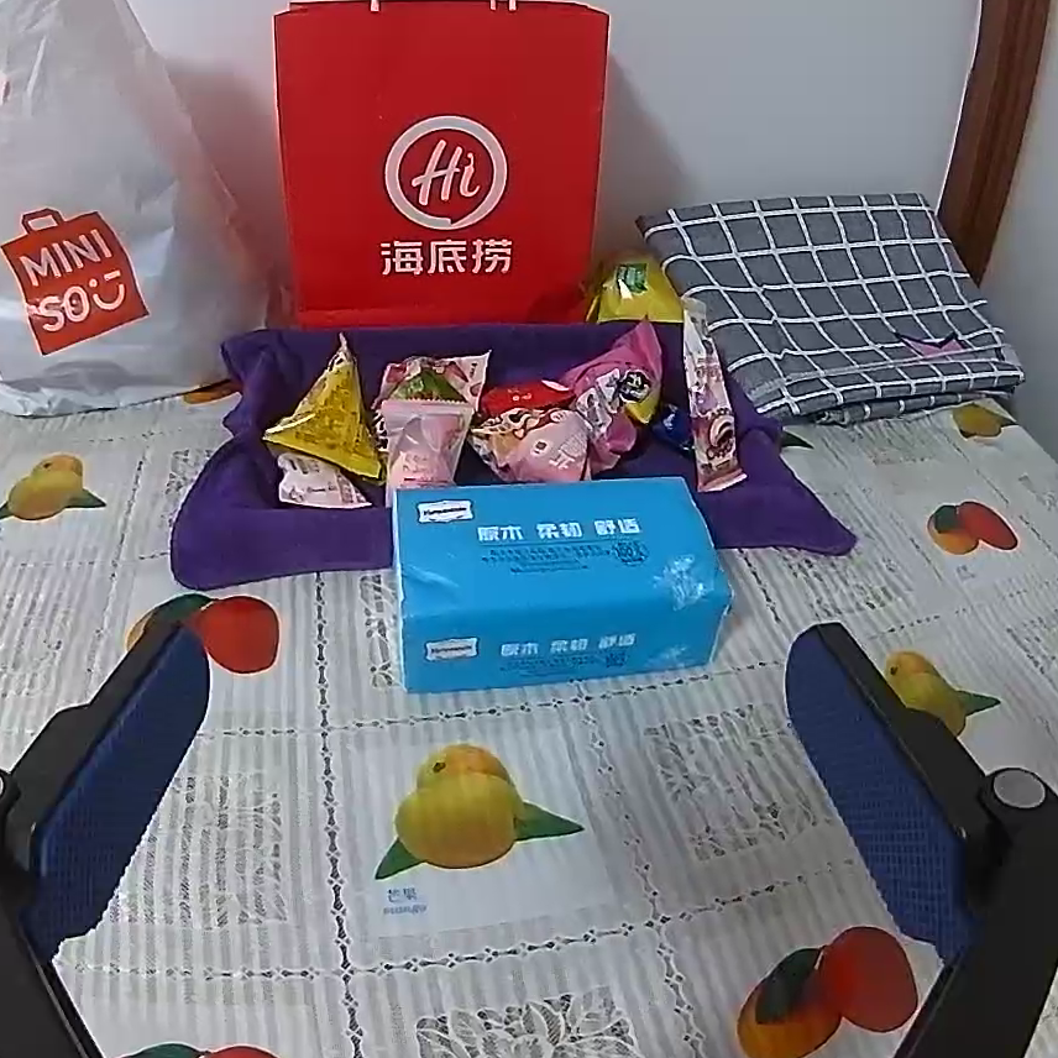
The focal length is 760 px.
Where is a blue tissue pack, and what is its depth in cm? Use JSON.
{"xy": [548, 579], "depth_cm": 33.3}
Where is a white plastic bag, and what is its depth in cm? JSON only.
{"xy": [67, 216], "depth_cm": 42.4}
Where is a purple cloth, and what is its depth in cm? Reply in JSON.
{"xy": [232, 529], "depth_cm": 38.5}
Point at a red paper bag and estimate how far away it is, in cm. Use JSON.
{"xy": [438, 132], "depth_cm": 48.5}
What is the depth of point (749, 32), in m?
0.584
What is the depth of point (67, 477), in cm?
45.2
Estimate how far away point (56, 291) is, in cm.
46.1
